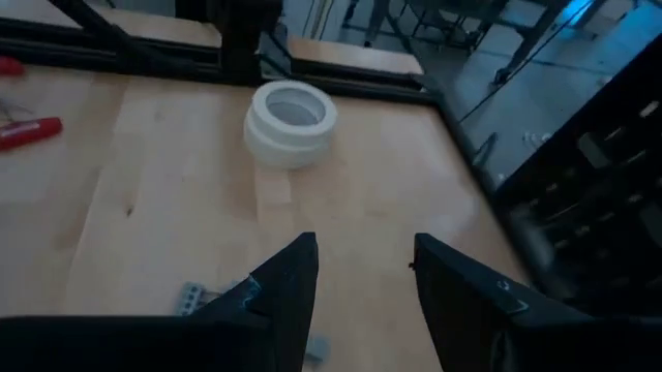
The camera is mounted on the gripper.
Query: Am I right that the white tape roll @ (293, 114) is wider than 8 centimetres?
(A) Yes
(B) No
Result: A
